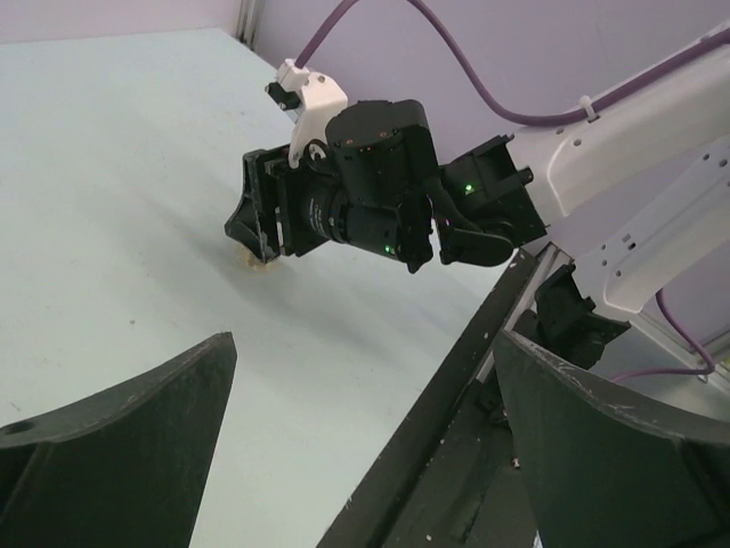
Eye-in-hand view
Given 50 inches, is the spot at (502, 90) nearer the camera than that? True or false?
True.

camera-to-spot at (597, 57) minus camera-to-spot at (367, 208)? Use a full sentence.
Behind the spot at (367, 208), at a greater camera distance, sits the spot at (597, 57), by 11.1 inches.

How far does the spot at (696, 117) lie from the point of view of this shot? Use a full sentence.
The spot at (696, 117) sits 11.2 inches from the camera.

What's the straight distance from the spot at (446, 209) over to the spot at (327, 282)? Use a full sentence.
Taking depth into account, the spot at (446, 209) and the spot at (327, 282) are 9.2 inches apart.

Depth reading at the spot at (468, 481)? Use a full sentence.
Along the camera's viewing axis, the spot at (468, 481) is 16.6 inches out.

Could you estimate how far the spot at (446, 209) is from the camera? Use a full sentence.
The spot at (446, 209) is at a depth of 12.4 inches.

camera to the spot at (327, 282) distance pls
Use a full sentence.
In camera coordinates, the spot at (327, 282) has a depth of 20.4 inches.

